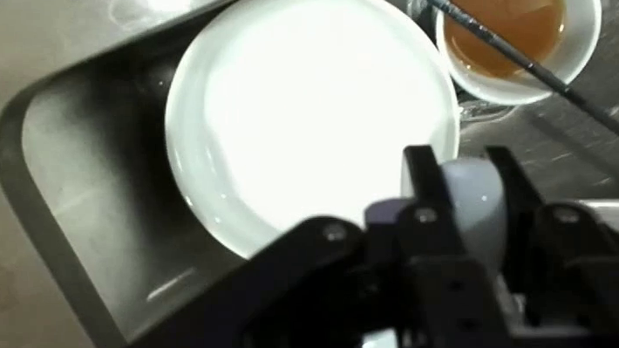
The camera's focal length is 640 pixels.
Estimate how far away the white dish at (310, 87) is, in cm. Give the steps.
Real span ≈ 15.6 cm
Edges: (168, 149), (442, 67)
Span in pixels = √((442 - 168)² + (149 - 67)²) = 286 px
Distance from the camera = focal length · real span / span in pixels = 640 · 15.6 / 286 = 34.9 cm
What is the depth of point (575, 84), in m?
0.426
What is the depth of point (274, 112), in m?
0.356
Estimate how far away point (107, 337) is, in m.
0.268
